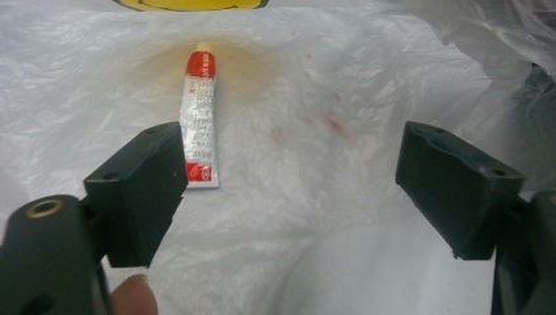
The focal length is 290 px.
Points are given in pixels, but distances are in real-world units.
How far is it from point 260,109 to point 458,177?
0.528 ft

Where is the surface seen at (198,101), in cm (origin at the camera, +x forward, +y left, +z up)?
(20.2, 5.7, 4.0)

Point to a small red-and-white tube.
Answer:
(199, 118)

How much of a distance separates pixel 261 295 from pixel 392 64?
21.9cm

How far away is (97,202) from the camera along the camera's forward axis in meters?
0.069

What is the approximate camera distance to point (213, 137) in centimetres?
19.2

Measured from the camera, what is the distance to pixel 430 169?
8.8 cm

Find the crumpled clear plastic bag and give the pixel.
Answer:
(367, 85)

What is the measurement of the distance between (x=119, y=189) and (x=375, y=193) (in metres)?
0.153

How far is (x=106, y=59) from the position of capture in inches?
9.48

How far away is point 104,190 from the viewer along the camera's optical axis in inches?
2.68

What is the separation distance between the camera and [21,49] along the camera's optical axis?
9.30 inches

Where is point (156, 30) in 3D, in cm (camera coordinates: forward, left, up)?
(27.3, 11.7, 12.2)

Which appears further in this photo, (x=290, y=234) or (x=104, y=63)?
(x=104, y=63)

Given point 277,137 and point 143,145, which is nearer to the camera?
point 143,145

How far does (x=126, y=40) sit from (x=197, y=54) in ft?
0.283

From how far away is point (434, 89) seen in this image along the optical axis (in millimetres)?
215

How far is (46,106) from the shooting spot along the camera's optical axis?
0.203m
